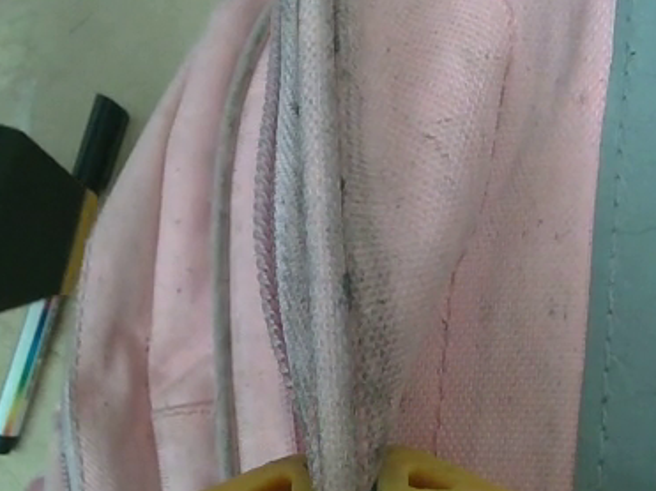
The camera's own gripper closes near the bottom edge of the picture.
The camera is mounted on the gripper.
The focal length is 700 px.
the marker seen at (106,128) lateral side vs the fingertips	Left.
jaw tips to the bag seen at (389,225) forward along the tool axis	2 centimeters.
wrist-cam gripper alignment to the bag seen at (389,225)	Right 0 centimeters, up 3 centimeters.
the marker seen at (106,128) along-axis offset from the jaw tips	19 centimeters.
